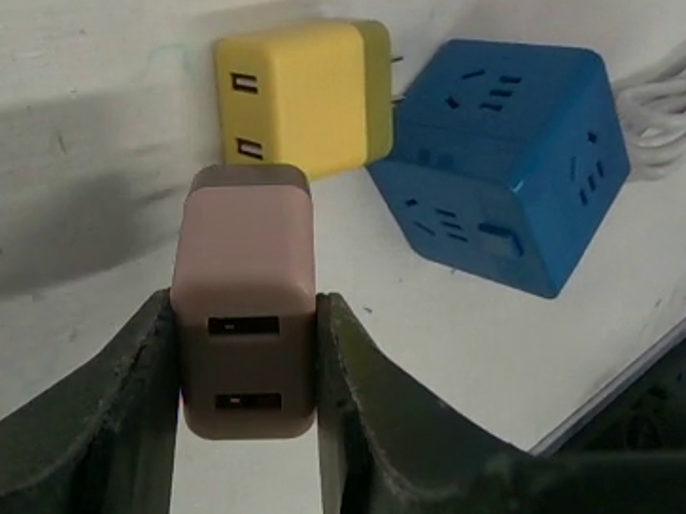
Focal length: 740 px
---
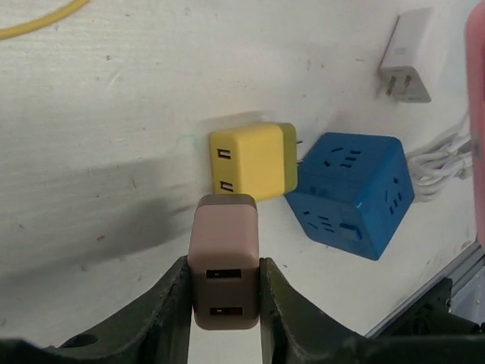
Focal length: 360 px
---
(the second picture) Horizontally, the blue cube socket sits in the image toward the right.
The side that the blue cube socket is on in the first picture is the right.
